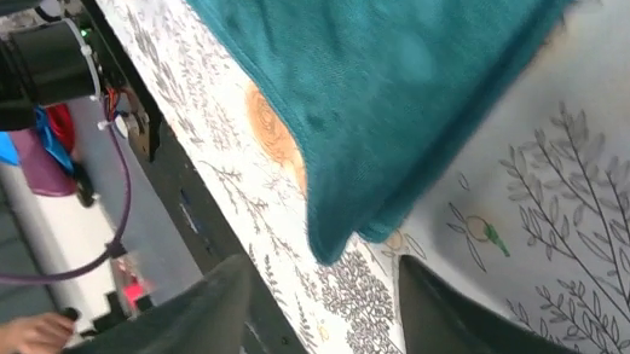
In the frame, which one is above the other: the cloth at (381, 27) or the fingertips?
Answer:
the cloth at (381, 27)
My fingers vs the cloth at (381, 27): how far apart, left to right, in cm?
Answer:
right 1.6
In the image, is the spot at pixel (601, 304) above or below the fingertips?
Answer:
below
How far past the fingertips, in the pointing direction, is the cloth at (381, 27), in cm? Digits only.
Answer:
4.1
